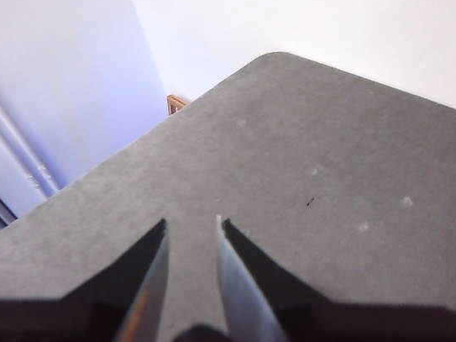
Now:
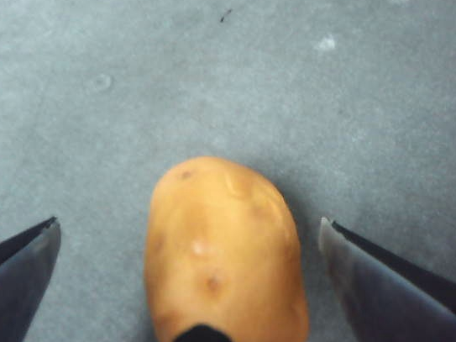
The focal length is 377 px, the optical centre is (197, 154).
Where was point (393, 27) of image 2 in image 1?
[400, 222]
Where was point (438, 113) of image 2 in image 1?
[415, 275]
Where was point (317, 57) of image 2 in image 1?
[357, 234]
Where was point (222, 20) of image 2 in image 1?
[308, 204]
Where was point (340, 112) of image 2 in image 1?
[365, 267]
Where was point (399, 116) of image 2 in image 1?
[395, 274]
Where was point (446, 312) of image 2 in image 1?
on the gripper
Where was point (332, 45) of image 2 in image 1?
[366, 228]
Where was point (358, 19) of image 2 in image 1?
[382, 214]
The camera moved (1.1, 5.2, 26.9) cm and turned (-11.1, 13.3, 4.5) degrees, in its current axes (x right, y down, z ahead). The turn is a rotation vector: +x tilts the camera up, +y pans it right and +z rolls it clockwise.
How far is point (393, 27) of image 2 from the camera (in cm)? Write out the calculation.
In image 1: (400, 222)
Lens distortion: small
With the camera's turn undone = (400, 222) rotated by (11.1, -13.3, -4.5) degrees = (298, 134)
Parallax in y = 134 - 27 = 107 px
Pixels from centre = 134 - 154 = -20 px
Depth = (focal length × move down - pixels from centre × move ahead) / parallax = (377 × 5.2 - (-20) × 26.9) / 107 = (1960.4 - (-538)) / 107 = 2498.4 / 107 = 23.3 cm
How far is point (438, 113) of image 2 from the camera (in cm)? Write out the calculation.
In image 1: (415, 275)
Lens distortion: small
With the camera's turn undone = (415, 275) rotated by (11.1, -13.3, -4.5) degrees = (310, 179)
Parallax in x = 310 - 438 = -128 px
Pixels from centre = 310 - 197 = 113 px
Depth = (focal length × move right - pixels from centre × move ahead) / parallax = (377 × 1.1 - 113 × 26.9) / (-128) = (414.7 - 3039.7) / (-128) = -2625 / (-128) = 20.5 cm
